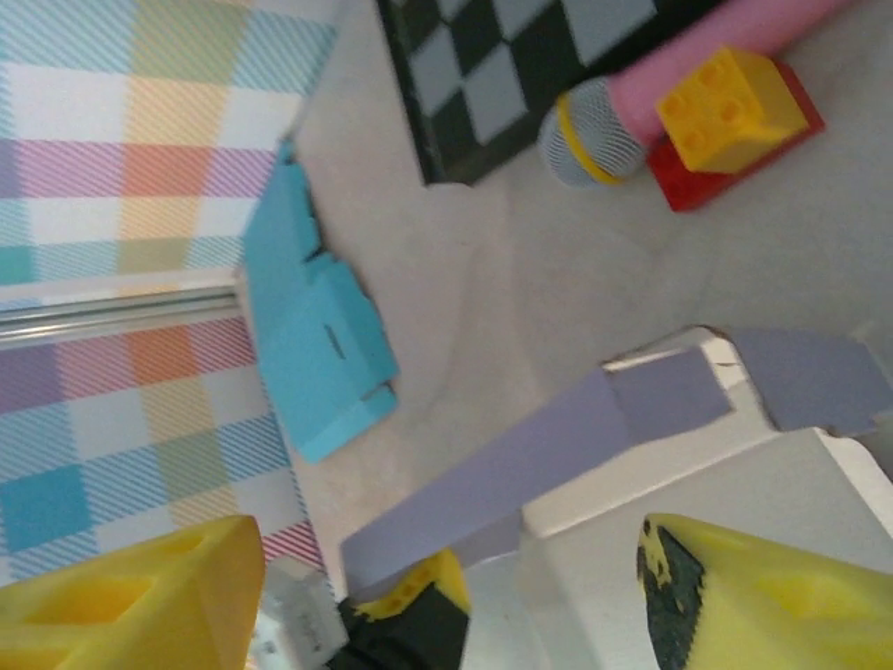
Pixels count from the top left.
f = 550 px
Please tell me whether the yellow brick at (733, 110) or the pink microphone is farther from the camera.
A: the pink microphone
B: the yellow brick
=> A
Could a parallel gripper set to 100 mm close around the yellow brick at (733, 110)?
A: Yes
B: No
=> A
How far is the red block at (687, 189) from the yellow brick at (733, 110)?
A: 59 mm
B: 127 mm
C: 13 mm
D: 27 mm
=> A
